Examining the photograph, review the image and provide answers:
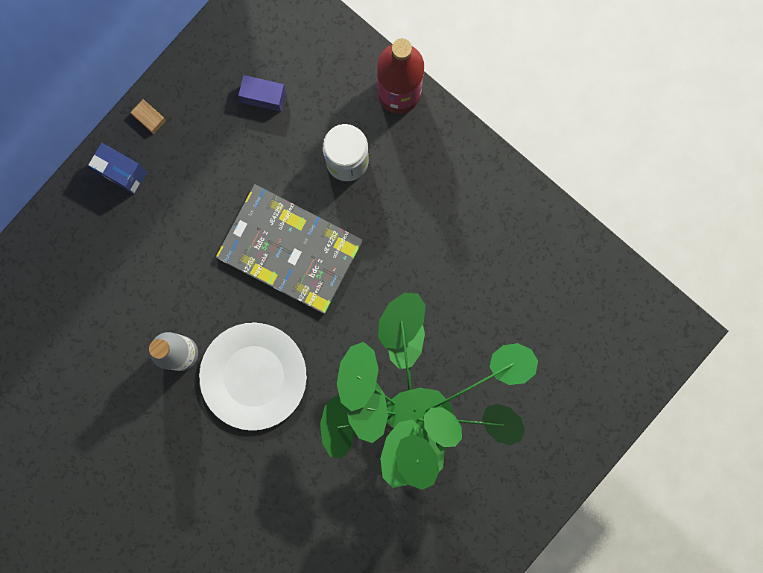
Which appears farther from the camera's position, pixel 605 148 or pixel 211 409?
pixel 605 148

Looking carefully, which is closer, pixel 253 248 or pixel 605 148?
pixel 253 248

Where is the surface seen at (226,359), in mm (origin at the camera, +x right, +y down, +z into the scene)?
(-267, 125, 2304)

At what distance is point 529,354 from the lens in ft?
6.36

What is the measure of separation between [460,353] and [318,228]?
1.063 feet

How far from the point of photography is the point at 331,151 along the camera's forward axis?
86.17 inches

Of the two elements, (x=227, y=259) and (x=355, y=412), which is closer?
(x=355, y=412)

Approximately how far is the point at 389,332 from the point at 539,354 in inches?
13.65

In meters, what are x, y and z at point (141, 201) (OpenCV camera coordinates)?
(-0.417, -0.148, 2.332)

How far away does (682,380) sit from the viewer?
2.31m

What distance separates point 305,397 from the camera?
2305 millimetres

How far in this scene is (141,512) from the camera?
228.9 centimetres

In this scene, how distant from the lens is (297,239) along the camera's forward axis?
230.4 cm

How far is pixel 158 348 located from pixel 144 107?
47.4 centimetres

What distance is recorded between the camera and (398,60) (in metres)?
2.07

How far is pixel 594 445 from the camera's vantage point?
2.30 meters

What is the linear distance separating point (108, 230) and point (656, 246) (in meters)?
1.34
